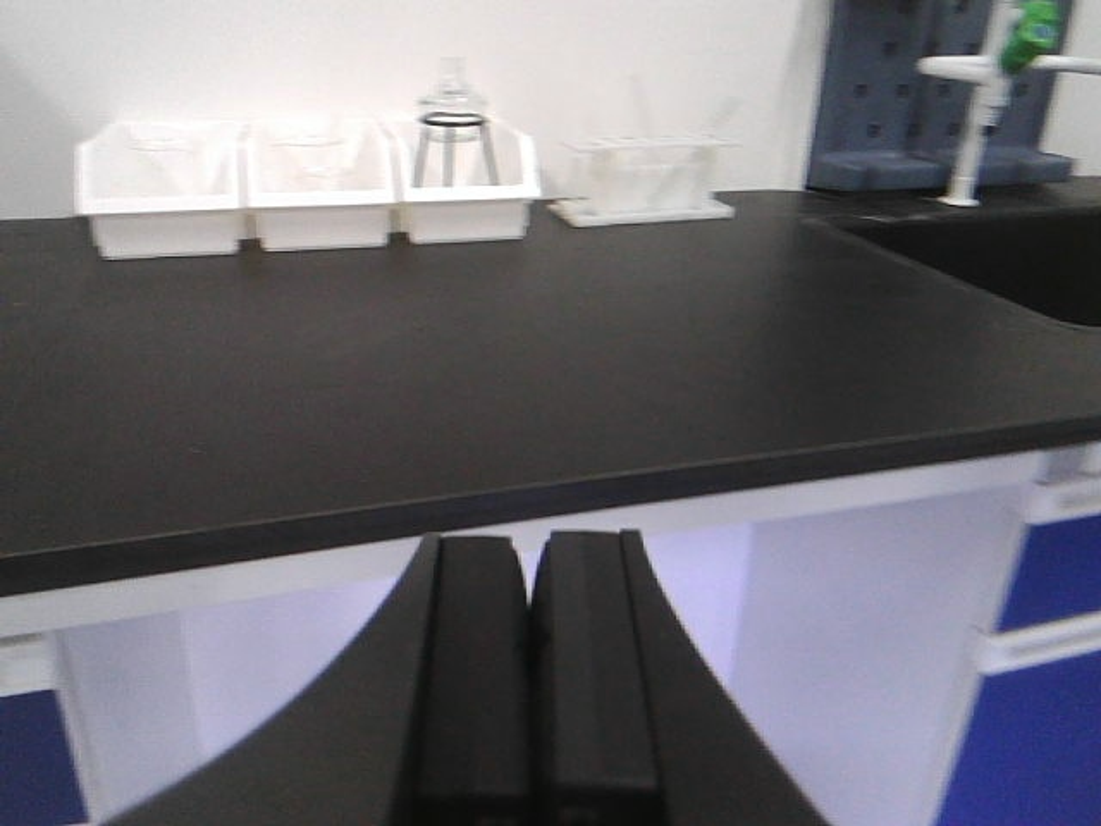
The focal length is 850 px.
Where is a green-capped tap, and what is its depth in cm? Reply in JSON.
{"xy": [1034, 38], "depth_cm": 89.4}
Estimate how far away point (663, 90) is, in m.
1.169
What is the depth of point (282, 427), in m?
0.546
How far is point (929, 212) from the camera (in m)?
1.138
